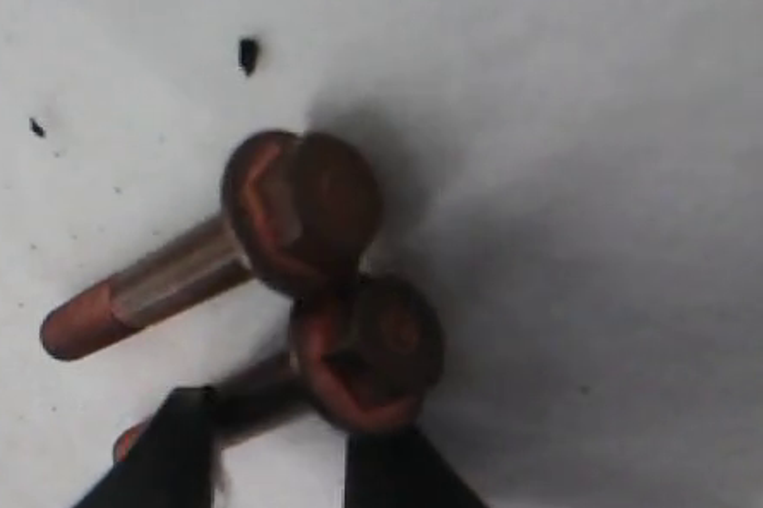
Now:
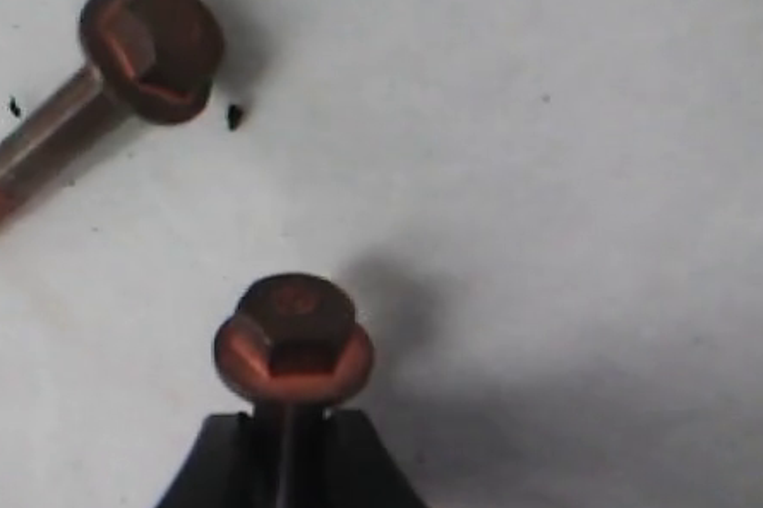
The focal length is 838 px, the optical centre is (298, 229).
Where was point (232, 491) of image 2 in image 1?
on the gripper
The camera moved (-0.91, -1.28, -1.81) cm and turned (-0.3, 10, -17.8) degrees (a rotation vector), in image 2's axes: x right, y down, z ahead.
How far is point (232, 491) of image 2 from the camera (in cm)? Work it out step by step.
In image 1: it moves with the camera, so can't triangulate
Estimated depth ≈ 9.6 cm
